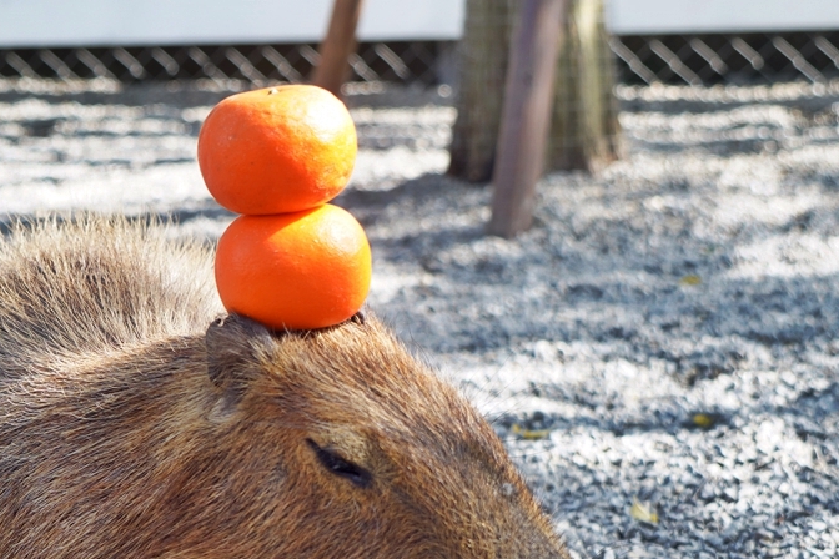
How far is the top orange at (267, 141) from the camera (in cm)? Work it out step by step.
Edge pixels: (197, 146), (357, 146)
True size ~ 6.9 cm
Size in pixels = 357 - 197 = 160 px
Focal length ~ 2590 px
Depth = focal length * true size / size in pixels = 2590 * 6.9 / 160 = 111.7 cm
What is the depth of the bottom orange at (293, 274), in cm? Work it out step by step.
Edge pixels: (214, 266), (371, 266)
True size ~ 6.8 cm
Size in pixels = 371 - 214 = 157 px
Depth = focal length * true size / size in pixels = 2590 * 6.8 / 157 = 112.2 cm
